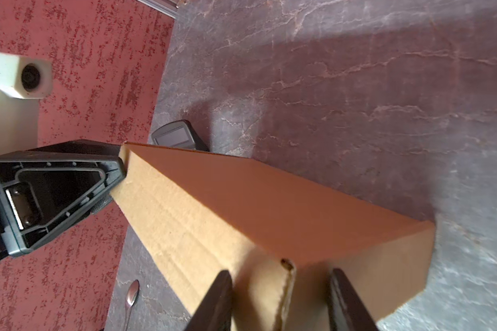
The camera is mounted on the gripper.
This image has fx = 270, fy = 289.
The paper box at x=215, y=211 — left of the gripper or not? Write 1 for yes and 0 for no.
1

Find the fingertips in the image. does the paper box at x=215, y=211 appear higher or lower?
higher

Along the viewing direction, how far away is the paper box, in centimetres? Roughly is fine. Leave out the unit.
11

